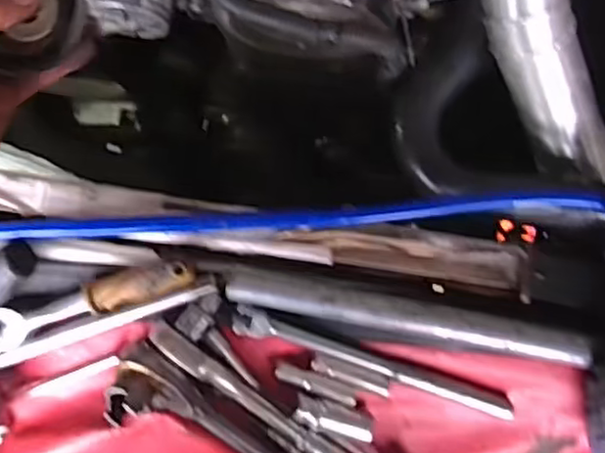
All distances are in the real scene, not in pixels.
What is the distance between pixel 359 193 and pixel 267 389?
0.400 m

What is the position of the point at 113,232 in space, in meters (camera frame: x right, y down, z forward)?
(-0.146, 0.001, 0.507)

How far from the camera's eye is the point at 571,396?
560 millimetres

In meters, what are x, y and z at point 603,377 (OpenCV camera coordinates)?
(0.221, 0.106, 0.499)

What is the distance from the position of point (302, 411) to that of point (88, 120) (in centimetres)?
44.1

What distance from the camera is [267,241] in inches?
20.05

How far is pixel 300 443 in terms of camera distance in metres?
0.546

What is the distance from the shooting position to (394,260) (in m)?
0.521

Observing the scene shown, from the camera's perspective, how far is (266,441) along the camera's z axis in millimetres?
544

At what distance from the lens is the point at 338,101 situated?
2.765ft

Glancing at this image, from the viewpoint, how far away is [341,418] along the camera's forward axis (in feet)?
1.784

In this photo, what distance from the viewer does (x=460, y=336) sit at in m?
0.512

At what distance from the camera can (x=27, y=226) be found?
0.500 meters

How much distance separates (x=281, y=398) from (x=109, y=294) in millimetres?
158

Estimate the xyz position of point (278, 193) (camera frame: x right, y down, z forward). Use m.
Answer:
(-0.033, -0.052, 0.909)
